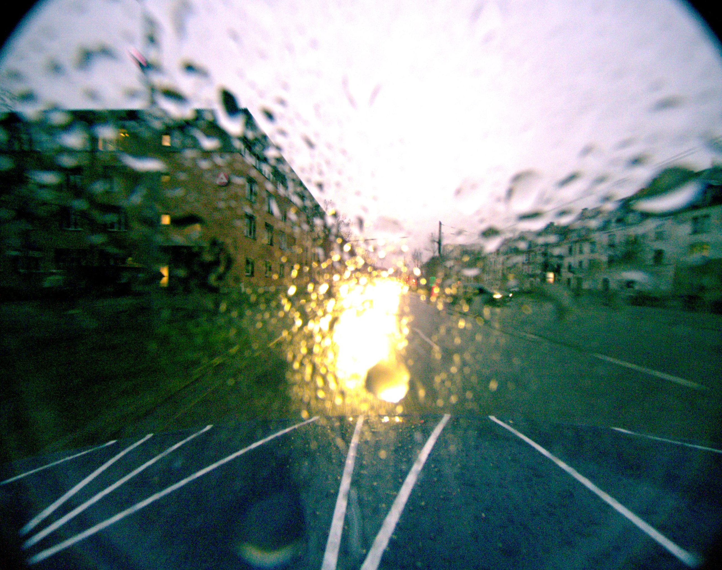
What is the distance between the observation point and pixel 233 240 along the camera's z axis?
19.6 metres

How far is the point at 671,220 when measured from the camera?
111 ft

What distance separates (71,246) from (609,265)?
69.7m

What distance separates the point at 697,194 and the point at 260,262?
52.6 meters

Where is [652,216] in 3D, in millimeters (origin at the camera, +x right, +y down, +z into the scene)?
(41640, -10184, 36397)

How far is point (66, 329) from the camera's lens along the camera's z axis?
6.62 metres

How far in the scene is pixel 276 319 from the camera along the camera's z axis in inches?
401

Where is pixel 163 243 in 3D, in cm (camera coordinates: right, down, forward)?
(-1512, -333, 1928)

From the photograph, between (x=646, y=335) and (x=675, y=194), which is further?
(x=675, y=194)

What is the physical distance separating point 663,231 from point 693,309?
20.2 m

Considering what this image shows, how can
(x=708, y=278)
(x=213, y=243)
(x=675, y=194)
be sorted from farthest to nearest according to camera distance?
(x=675, y=194) → (x=708, y=278) → (x=213, y=243)

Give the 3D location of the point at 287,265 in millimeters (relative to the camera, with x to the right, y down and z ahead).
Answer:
(-9015, -2658, 30374)

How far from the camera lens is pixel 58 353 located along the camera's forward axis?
4.49m

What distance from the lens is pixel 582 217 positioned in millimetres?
54274

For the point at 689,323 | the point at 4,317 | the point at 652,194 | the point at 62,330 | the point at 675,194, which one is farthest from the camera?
the point at 652,194

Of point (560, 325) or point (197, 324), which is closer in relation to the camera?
point (197, 324)

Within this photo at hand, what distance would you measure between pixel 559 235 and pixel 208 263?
220 ft

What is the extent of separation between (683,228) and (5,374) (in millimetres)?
55250

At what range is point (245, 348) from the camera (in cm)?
593

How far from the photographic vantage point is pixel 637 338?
7447mm

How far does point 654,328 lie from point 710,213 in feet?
127

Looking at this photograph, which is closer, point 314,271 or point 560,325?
point 560,325

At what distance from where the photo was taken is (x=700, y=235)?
30.8 metres
